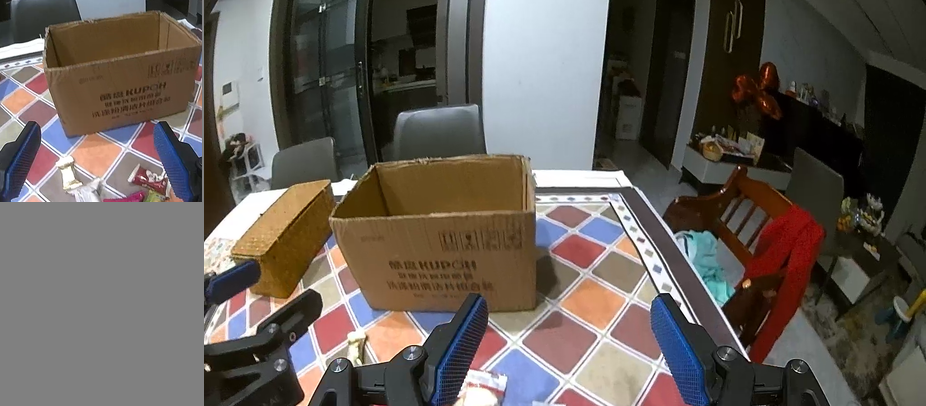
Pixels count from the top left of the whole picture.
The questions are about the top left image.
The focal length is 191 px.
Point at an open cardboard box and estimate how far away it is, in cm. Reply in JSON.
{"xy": [121, 81], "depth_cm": 25.8}
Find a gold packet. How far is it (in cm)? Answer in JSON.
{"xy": [69, 173], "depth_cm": 25.9}
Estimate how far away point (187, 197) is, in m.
0.059
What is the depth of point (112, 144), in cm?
30.5
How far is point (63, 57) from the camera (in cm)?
38.5
